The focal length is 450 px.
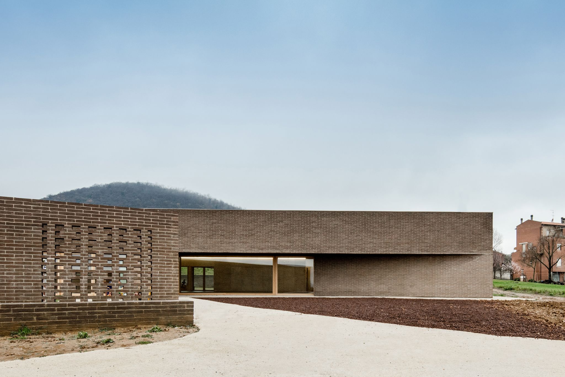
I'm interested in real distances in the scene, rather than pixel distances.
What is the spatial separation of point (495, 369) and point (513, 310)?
9826 millimetres

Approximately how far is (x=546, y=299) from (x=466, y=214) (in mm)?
6716

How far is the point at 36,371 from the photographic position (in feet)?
20.1

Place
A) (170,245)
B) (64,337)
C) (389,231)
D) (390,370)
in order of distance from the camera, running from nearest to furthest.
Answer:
(390,370)
(64,337)
(170,245)
(389,231)

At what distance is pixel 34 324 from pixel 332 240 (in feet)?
51.2

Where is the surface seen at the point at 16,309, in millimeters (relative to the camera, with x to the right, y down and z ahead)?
(-5375, 2438, 9070)

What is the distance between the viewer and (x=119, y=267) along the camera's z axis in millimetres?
10258

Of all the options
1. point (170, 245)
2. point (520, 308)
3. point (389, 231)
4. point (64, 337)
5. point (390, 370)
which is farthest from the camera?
point (389, 231)

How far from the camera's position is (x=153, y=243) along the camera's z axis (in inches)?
422

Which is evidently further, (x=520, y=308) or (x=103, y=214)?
(x=520, y=308)

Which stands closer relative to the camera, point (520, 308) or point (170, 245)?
point (170, 245)

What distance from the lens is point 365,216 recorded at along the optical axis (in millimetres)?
23031

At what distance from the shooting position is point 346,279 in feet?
77.1

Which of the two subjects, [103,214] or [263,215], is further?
[263,215]

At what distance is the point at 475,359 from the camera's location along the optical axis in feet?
24.3

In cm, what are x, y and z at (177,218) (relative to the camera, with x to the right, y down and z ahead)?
(-258, 74, 1106)

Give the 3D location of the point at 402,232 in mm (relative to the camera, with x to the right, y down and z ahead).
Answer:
(6118, 2262, 22891)

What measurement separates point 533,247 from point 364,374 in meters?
61.3

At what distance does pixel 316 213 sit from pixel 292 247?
6.99 feet

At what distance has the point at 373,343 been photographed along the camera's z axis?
8.78 meters

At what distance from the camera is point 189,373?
6.21m

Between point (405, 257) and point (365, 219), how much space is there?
10.2 feet

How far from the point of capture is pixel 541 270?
6034cm
